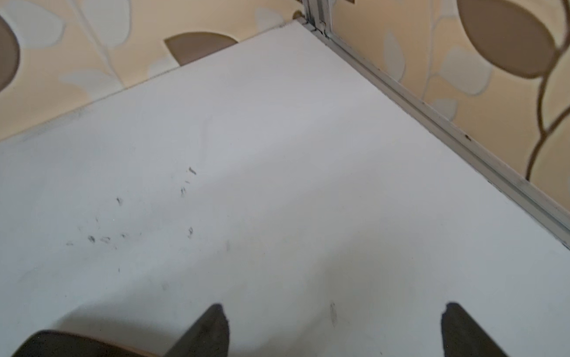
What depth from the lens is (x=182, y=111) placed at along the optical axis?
388mm

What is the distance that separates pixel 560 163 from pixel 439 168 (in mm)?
111

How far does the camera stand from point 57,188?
35.3 centimetres

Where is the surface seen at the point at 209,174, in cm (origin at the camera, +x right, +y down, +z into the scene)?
(-7.3, -0.5, 31.5)

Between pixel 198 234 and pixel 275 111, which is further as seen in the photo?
pixel 275 111

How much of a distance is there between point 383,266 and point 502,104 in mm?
201

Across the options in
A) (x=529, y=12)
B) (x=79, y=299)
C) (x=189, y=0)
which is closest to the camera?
(x=529, y=12)

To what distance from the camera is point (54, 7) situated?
0.384 meters

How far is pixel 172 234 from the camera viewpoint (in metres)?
0.284

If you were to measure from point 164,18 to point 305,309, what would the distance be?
41.2cm

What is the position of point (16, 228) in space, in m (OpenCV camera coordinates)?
(-0.250, 0.042, 0.332)

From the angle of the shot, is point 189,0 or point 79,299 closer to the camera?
point 79,299

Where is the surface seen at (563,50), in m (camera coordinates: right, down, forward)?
(0.219, -0.094, 0.192)

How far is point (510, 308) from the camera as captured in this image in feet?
0.603

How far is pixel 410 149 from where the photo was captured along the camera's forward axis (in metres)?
0.274

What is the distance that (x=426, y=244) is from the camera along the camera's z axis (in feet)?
0.725

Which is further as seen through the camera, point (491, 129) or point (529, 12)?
point (491, 129)

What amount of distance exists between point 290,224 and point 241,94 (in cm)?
19.3

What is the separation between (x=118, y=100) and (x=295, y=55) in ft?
0.805

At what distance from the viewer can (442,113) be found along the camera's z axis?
1.139 ft

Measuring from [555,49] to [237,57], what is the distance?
37.8 cm

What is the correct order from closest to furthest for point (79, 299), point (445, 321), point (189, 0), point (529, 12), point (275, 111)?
point (445, 321), point (529, 12), point (79, 299), point (275, 111), point (189, 0)

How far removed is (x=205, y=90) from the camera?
0.404 metres
